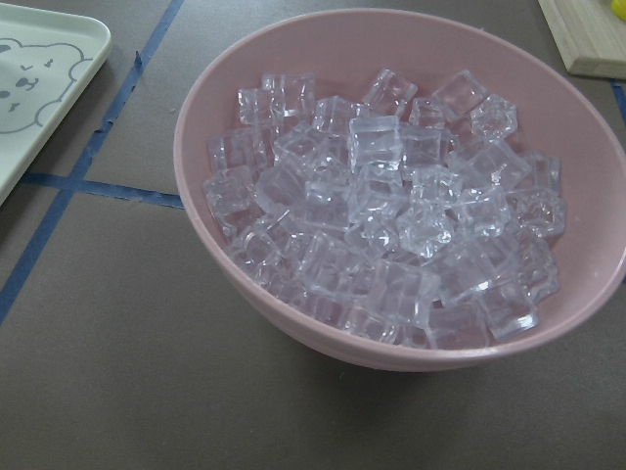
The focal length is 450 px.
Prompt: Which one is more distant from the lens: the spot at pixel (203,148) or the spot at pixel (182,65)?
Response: the spot at pixel (182,65)

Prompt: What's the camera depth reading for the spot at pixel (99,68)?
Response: about 348mm

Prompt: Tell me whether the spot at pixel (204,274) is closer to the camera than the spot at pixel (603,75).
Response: yes

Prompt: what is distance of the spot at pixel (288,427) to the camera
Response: about 222mm

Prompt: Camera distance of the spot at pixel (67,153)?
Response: about 307mm

